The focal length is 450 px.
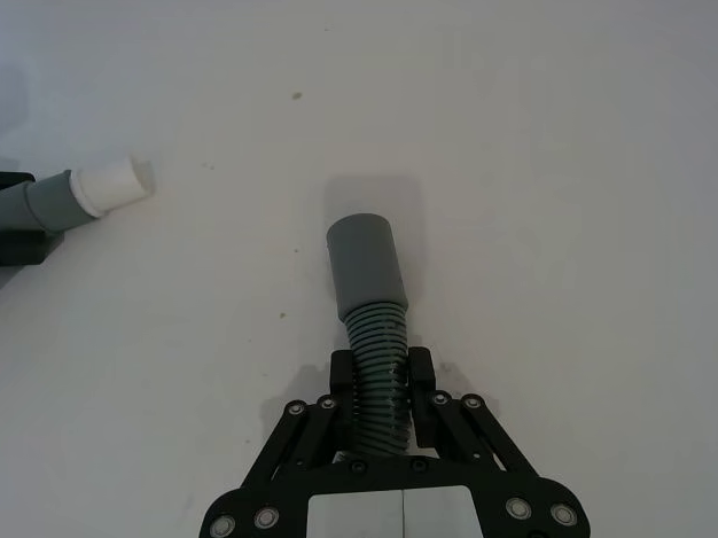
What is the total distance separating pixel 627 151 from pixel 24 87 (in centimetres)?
35.1

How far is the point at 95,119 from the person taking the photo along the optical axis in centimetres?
26.4

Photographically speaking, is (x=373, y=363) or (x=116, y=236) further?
(x=116, y=236)

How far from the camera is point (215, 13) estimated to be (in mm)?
279

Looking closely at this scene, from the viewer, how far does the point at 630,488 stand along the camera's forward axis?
0.185 meters

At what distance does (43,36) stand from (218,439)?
277 millimetres

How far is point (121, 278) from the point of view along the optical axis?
234mm

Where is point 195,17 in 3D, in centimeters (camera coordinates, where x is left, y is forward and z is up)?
(10.2, 28.0, 15.7)

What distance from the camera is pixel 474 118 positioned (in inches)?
9.60

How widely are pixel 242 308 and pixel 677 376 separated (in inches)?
7.97

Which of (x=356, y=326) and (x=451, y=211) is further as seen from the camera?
(x=451, y=211)

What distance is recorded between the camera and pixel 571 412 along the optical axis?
0.196 meters

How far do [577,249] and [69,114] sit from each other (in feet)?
0.966

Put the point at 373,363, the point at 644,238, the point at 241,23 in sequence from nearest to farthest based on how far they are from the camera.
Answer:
the point at 373,363, the point at 644,238, the point at 241,23

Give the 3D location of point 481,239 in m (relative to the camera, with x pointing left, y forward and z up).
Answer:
(-0.061, 0.224, 0.015)

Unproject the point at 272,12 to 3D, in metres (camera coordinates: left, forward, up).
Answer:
(0.053, 0.276, 0.158)

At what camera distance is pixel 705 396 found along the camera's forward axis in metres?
0.194

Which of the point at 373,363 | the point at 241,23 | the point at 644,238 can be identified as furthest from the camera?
the point at 241,23

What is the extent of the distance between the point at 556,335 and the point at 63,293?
0.813ft

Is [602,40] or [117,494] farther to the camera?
[602,40]

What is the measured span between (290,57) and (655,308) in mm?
235

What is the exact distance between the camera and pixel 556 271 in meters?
0.216

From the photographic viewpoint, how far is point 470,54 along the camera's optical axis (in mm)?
256
